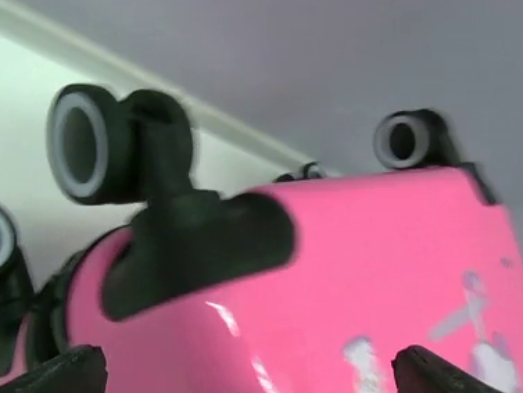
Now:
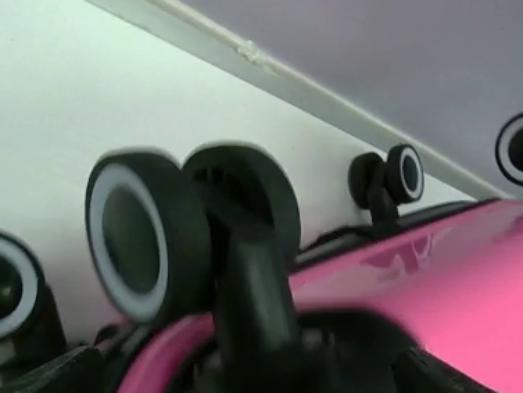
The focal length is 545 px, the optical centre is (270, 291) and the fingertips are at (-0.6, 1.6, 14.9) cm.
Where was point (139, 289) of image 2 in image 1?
[85, 179]
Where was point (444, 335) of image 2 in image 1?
[319, 218]
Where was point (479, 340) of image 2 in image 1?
[350, 231]
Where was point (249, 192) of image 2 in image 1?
[157, 113]
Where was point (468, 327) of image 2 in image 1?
[341, 218]
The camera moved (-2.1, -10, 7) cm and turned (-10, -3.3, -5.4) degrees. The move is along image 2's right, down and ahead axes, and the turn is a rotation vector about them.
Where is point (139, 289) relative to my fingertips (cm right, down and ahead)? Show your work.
Match in image 1: (85, 179)
Lens distortion: small
Corrected for the turn = (85, 179) rotated by (10, 3.3, 5.4) degrees = (126, 62)
Parallax in y = 62 − 289 = -227 px
Pixels from centre = 62 − 291 = -229 px
Depth = (focal length × move down − pixels from centre × move ahead) ÷ parallax = (545 × (-10) − (-229) × 7) ÷ (-227) = (-5450 − (-1603)) ÷ (-227) = -3847 ÷ (-227) = 16.9 cm
Right of the camera = (x − centre x) × depth ÷ focal length = (139 − 270) × 16.9 ÷ 545 = -4.1 cm
Down from the camera = (y − centre y) × depth ÷ focal length = (289 − 291) × 16.9 ÷ 545 = -0.1 cm
From the fingertips = (right, down, depth) − fingertips = (-4.1, -0.1, 16.9) − (-0.6, 1.6, 14.9) = (-3.5, -1.7, 2.0) cm
If I closed now, would that point be between the fingertips? no
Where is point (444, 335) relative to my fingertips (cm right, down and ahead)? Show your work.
Match in image 1: (319, 218)
Lens distortion: small
Corrected for the turn = (319, 218) rotated by (10, 3.3, 5.4) degrees = (365, 124)
Parallax in y = 124 − 335 = -211 px
Pixels from centre = 124 − 291 = -167 px
Depth = (focal length × move down − pixels from centre × move ahead) ÷ parallax = (545 × (-10) − (-167) × 7) ÷ (-211) = (-5450 − (-1169)) ÷ (-211) = -4281 ÷ (-211) = 20.3 cm
Right of the camera = (x − centre x) × depth ÷ focal length = (444 − 270) × 20.3 ÷ 545 = 6.5 cm
Down from the camera = (y − centre y) × depth ÷ focal length = (335 − 291) × 20.3 ÷ 545 = 1.6 cm
From the fingertips = (right, down, depth) − fingertips = (6.5, 1.6, 20.3) − (-0.6, 1.6, 14.9) = (7.1, 0.0, 5.4) cm
If I closed now, would that point be between the fingertips? no
